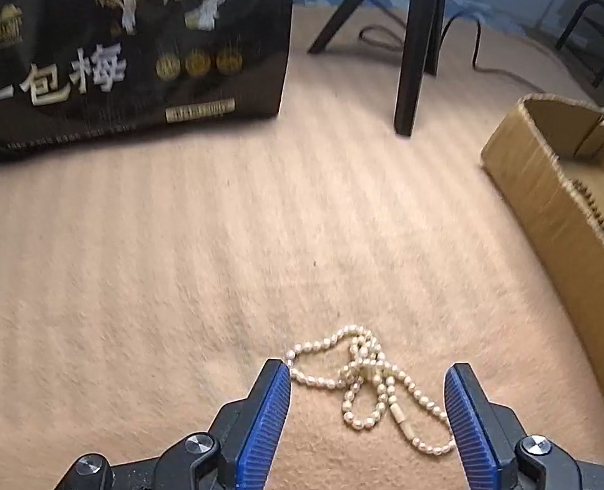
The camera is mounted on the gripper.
how far away is the black tripod @ (417, 24) from the camera in this shot
In centimetres, please.
23.9 cm.
How much distance separates the camera from the black printed bag @ (126, 42) in centimetres?
19.8 cm.
Ranking the surface at (525, 260) and the box @ (551, 179) by distance from the camera, which comes out farther?
The surface at (525, 260).
